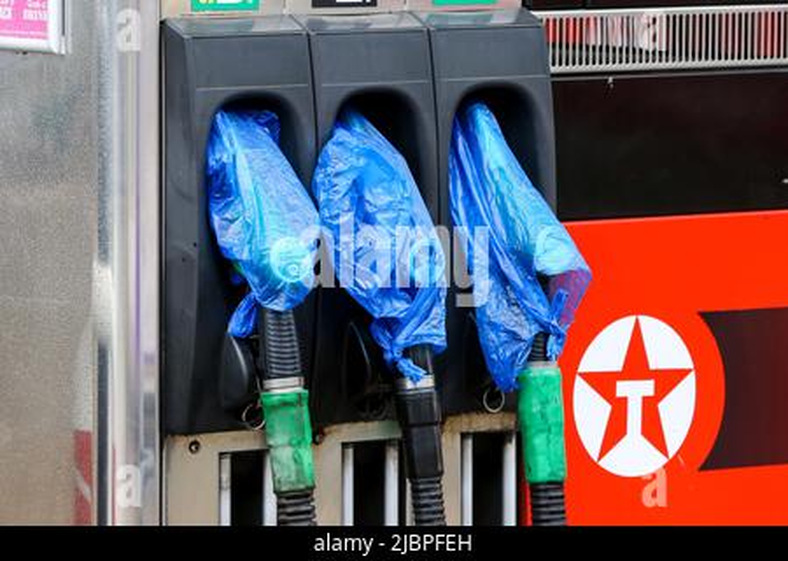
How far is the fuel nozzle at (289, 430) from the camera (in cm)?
731.2
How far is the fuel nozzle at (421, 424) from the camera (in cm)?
752.3
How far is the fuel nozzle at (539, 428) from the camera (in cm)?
771.9
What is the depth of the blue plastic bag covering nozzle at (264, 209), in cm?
731.6
